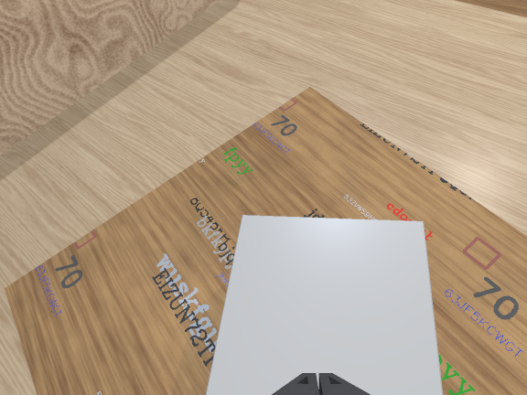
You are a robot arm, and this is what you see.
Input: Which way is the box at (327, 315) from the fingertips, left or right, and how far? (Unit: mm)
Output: Best guess: 14 mm to the right.
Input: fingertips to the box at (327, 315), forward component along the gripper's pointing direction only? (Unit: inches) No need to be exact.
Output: 4 in in the pointing direction.
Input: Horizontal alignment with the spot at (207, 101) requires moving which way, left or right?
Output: Looks like left.
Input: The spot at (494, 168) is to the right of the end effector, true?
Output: Yep.
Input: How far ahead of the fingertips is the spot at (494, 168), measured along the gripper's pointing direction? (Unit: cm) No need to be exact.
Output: 23 cm or so.
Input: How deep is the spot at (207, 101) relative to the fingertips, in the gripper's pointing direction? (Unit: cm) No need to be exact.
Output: I'd say 35 cm.
